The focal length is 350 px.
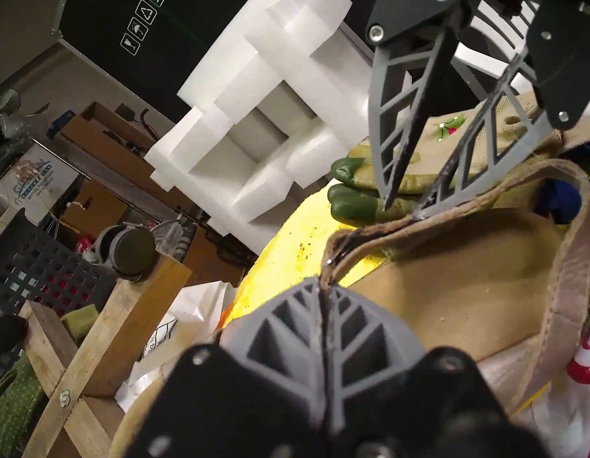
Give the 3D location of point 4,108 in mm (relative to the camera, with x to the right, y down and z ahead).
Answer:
(-1740, -679, 1835)

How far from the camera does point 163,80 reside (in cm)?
128.8

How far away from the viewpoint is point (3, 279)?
22.47 inches

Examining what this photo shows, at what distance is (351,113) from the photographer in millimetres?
797

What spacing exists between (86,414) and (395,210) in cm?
30.9

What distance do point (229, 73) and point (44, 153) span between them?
1630mm

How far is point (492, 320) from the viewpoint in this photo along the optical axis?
122mm

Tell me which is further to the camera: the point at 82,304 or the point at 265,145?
the point at 265,145

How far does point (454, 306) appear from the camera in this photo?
5.21 inches

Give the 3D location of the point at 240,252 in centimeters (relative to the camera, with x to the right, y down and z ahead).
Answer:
(-31.7, 14.0, 205.5)

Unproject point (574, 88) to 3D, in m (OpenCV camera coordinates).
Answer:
(0.084, -0.041, 0.087)

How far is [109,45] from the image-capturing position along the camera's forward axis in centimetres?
121.7

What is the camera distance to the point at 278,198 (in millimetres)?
1099

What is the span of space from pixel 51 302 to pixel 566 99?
76.5cm

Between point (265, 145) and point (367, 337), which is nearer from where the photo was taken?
point (367, 337)

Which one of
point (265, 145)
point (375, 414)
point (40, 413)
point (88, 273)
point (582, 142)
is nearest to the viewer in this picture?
point (375, 414)

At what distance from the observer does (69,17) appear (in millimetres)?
1152

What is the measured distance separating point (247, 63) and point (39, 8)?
2.955 metres

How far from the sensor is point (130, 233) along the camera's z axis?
0.300 m

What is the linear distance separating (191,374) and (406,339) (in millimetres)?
51

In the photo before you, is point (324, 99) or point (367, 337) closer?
point (367, 337)

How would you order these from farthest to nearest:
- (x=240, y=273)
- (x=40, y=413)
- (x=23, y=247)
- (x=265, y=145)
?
(x=240, y=273)
(x=265, y=145)
(x=23, y=247)
(x=40, y=413)

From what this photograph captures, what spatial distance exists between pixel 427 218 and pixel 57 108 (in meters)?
3.105
